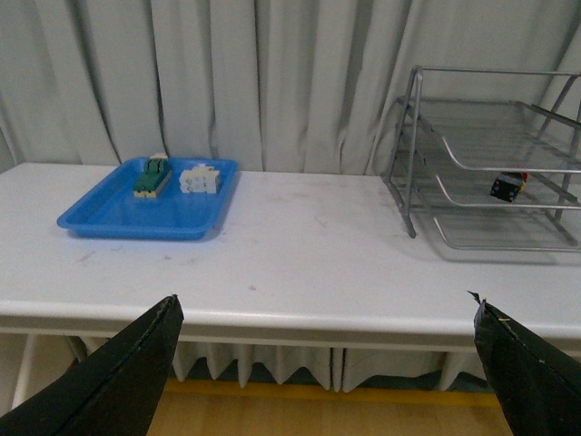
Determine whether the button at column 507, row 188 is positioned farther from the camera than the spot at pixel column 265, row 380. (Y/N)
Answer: N
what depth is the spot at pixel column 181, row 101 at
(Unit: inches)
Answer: 29.6 inches
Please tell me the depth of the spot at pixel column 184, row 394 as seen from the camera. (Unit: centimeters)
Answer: 115.6 centimeters
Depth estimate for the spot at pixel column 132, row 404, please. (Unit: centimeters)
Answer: 7.7 centimeters
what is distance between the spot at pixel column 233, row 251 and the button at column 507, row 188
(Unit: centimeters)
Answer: 48.3 centimeters
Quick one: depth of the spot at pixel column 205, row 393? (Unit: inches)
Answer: 45.7 inches
